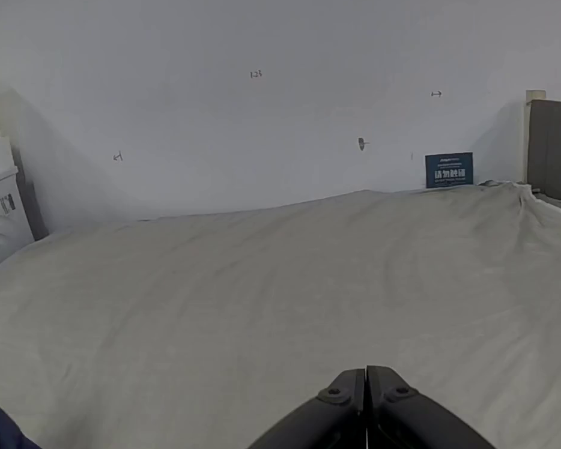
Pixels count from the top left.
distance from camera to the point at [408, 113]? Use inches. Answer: 41.6 inches
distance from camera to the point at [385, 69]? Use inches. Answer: 40.2 inches
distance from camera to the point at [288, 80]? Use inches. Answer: 43.4 inches
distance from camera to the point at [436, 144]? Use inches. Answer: 42.3 inches
